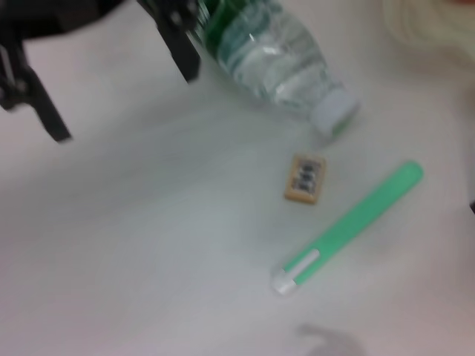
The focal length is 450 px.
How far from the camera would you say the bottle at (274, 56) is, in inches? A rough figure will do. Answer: That's 11 in.
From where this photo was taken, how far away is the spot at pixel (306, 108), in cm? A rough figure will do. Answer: 30 cm.
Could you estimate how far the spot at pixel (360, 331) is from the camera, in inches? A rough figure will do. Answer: 11 in or so.
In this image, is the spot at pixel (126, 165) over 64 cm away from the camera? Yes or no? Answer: No.
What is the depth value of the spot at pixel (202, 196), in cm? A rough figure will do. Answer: Its depth is about 32 cm.
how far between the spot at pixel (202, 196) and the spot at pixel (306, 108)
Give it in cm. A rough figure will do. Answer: Just about 10 cm.
